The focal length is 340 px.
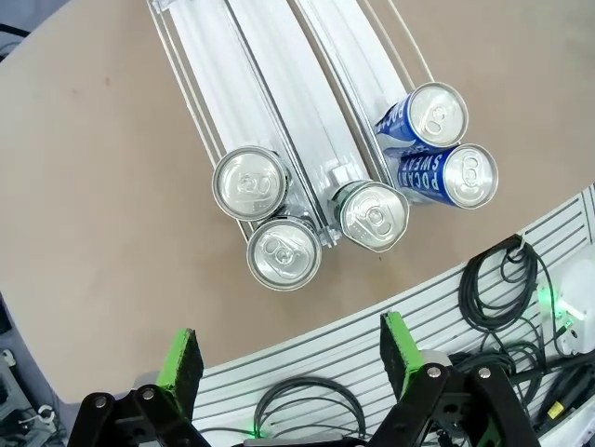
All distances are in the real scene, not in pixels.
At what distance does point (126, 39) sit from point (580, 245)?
0.883 m

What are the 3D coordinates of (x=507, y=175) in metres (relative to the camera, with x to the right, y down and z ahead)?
(0.271, -0.065, 0.371)

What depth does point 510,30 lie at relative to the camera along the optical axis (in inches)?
13.55

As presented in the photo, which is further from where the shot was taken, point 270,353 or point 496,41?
point 270,353

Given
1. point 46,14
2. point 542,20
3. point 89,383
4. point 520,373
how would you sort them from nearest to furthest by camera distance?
point 542,20, point 89,383, point 520,373, point 46,14

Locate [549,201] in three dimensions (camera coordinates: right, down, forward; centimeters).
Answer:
(35.3, -3.4, 37.4)

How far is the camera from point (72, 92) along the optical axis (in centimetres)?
37.1

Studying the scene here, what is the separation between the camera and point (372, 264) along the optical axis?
1.286ft

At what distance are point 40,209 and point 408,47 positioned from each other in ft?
1.793

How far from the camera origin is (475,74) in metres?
0.356

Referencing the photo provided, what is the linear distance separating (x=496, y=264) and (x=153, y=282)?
21.79 inches

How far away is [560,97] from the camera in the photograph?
13.93 inches

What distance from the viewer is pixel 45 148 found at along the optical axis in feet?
1.256

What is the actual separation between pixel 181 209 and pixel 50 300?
0.909ft

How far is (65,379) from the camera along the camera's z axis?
0.437 meters

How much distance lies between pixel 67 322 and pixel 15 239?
15.9cm

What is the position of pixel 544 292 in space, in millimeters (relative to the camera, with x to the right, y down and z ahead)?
(487, 130, 525)

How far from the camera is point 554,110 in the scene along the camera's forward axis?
357 millimetres

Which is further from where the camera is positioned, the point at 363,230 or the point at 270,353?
the point at 270,353

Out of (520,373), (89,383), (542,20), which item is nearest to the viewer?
(542,20)

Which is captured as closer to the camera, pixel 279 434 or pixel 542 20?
pixel 542 20

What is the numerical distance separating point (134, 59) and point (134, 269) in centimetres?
27.3

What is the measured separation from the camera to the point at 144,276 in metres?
0.402
